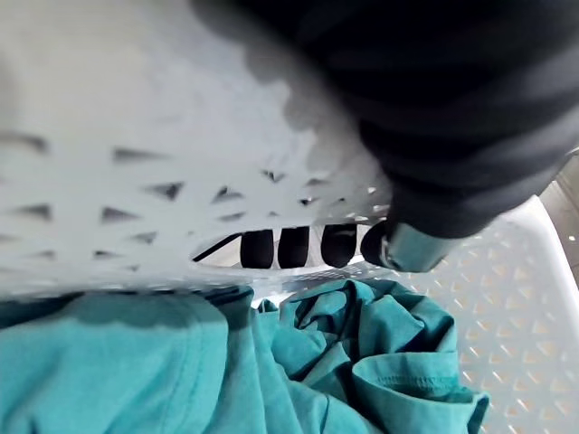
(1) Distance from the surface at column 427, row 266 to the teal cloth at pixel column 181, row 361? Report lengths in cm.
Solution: 11.0 cm
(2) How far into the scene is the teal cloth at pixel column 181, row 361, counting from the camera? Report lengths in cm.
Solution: 11.9 cm
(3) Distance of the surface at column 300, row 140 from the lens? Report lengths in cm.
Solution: 5.4 cm
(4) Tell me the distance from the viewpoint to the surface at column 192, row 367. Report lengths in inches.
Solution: 4.7 in
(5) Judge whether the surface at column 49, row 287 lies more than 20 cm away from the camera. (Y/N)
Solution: N
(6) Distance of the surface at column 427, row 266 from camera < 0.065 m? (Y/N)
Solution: N
